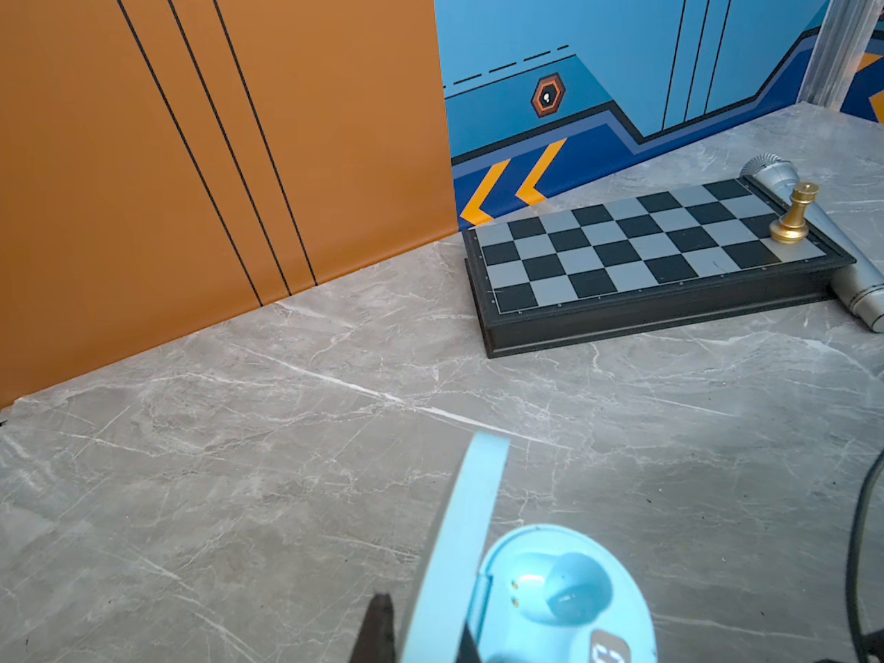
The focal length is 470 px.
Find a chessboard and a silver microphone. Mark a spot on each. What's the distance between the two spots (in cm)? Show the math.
Chessboard: at (664, 259), depth ≈ 43.9 cm
Silver microphone: at (859, 285), depth ≈ 39.2 cm
Gap in the image plane ≈ 14.2 cm
Depth gap = 43.9 - 39.2 = 4.7 cm
Straight-line distance = sqrt(gap in the image plane^2 + depth gap^2) = sqrt(14.2^2 + 4.7^2) = 15.0 cm
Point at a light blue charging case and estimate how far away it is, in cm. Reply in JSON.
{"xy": [553, 609], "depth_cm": 10.8}
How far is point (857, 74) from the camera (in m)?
0.665
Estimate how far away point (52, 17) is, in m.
0.376
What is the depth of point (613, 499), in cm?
33.3
